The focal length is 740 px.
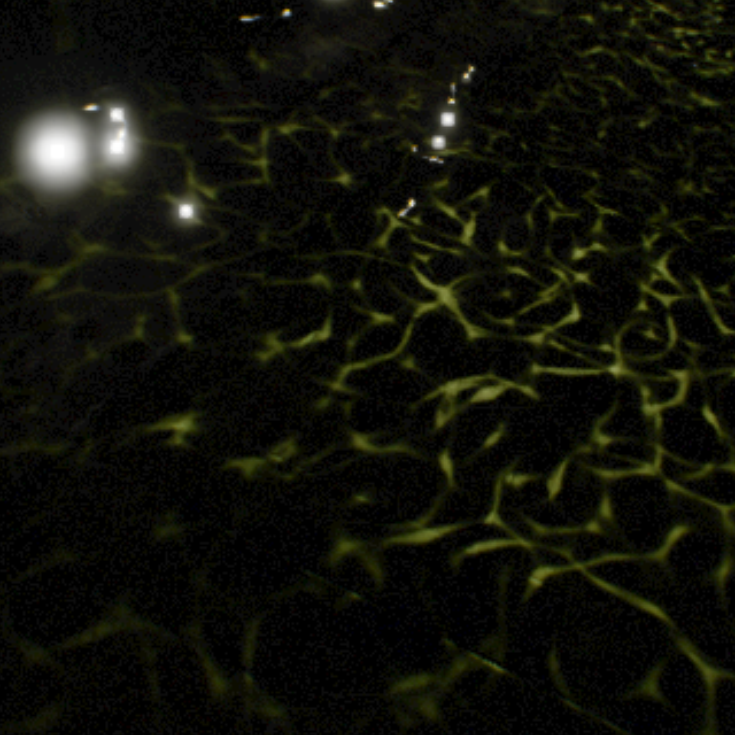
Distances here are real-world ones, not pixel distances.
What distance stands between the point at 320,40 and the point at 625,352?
17.4 ft

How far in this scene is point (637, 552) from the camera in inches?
194

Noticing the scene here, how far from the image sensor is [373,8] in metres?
9.49

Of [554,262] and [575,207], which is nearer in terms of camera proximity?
[554,262]

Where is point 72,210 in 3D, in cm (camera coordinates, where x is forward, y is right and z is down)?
(610, -227, -127)

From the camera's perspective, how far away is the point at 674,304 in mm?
6729

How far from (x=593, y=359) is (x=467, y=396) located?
4.11 feet

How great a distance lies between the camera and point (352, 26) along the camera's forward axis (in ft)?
29.8

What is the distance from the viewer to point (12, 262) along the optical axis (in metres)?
5.66

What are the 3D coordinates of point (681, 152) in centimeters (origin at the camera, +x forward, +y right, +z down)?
(896, 413, -283)

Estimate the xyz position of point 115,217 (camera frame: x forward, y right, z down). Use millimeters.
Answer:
(6208, -1979, -1240)

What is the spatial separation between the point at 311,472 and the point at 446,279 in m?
2.48

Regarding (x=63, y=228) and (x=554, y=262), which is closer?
(x=63, y=228)

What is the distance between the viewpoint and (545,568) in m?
4.74

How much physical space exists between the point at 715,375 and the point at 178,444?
173 inches

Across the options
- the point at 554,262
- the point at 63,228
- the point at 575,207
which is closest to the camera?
the point at 63,228

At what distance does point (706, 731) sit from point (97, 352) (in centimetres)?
450

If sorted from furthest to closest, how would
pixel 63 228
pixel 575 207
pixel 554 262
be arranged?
pixel 575 207, pixel 554 262, pixel 63 228

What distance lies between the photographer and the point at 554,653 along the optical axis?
14.0ft

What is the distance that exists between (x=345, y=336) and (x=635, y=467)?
98.4 inches

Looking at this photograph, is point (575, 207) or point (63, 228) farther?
point (575, 207)

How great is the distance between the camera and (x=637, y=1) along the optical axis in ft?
42.5

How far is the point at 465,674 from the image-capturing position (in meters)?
4.19
